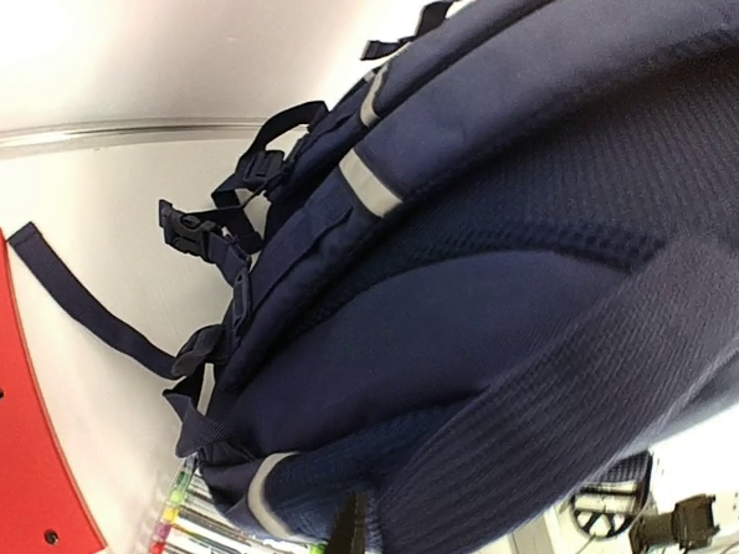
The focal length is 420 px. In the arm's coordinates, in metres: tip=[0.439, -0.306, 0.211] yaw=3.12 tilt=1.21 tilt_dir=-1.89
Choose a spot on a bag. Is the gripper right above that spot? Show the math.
Bag: at (519, 273)
Spot straight below the gripper: (384, 504)
Gap right in the picture ~ 0.015 m
Gap up in the picture ~ 0.054 m
Picture right, in the arm's axes = (cos(yaw), sin(yaw)) = (cos(3.12), sin(3.12)) = (-1.000, 0.022)
Picture up, in the arm's axes = (-sin(yaw), cos(yaw)) = (-0.022, -1.000)
Move = gap right * picture right + gap up * picture up = 0.015 * (-1.000, 0.022) + 0.054 * (-0.022, -1.000) = (-0.016, -0.054) m
New position = tip + move = (0.439, -0.306) + (-0.016, -0.054) = (0.423, -0.360) m
Distance to move = sqrt((-0.016)**2 + (-0.054)**2) = 0.056 m
Lined up (within 0.02 m)? 0.056 >= 0.02, so no
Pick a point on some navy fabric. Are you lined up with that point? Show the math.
Navy fabric: at (27, 242)
Spot straight below the gripper: (384, 504)
Gap right in the picture ~ -0.168 m
Gap up in the picture ~ 0.147 m
Picture right, in the arm's axes = (cos(yaw), sin(yaw)) = (cos(3.12), sin(3.12)) = (-1.000, 0.022)
Picture up, in the arm's axes = (-sin(yaw), cos(yaw)) = (-0.022, -1.000)
Move = gap right * picture right + gap up * picture up = -0.168 * (-1.000, 0.022) + 0.147 * (-0.022, -1.000) = (0.165, -0.151) m
New position = tip + move = (0.439, -0.306) + (0.165, -0.151) = (0.604, -0.457) m
Distance to move = sqrt(0.165**2 + (-0.151)**2) = 0.224 m
Lined up (within 0.02 m)? 0.224 >= 0.02, so no
